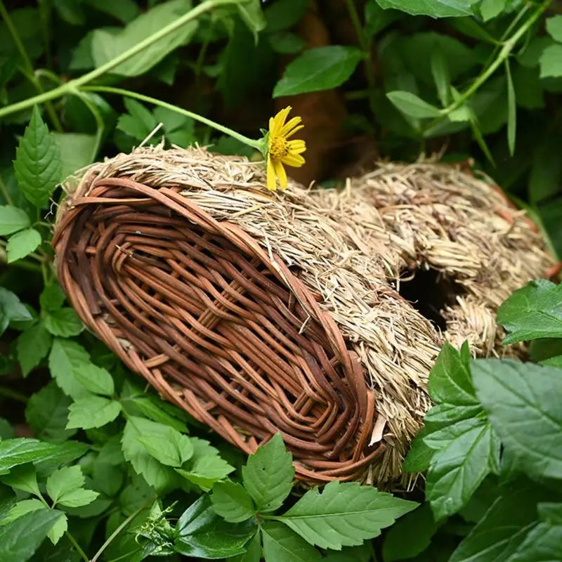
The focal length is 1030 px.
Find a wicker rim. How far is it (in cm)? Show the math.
Pixel: (204, 403)
Edge pixels: (72, 206), (376, 456)
Size in the image = √((376 - 72)² + (456 - 206)²) = 394 px
Real size ≈ 14.5 cm
Depth = focal length · real size / size in the image = 1030 · 14.5 / 394 = 37.9 cm
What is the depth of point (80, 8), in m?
0.500
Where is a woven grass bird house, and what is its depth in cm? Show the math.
Pixel: (292, 296)
Edge pixels: (57, 264), (492, 317)
Size in the image = √((492 - 57)² + (317 - 264)²) = 438 px
Real size ≈ 16.5 cm
Depth = focal length · real size / size in the image = 1030 · 16.5 / 438 = 38.8 cm
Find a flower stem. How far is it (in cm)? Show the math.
Pixel: (173, 108)
Edge pixels: (84, 86), (260, 142)
Size in the image = √((260 - 84)² + (142 - 86)²) = 185 px
Real size ≈ 7.4 cm
Depth = focal length · real size / size in the image = 1030 · 7.4 / 185 = 41.2 cm
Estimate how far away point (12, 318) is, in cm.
41.9
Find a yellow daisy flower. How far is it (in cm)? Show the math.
Pixel: (283, 148)
Edge pixels: (274, 190), (289, 105)
Size in the image = √((289 - 274)² + (190 - 105)²) = 86 px
Real size ≈ 3.3 cm
Depth = focal length · real size / size in the image = 1030 · 3.3 / 86 = 39.5 cm
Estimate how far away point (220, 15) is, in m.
0.473
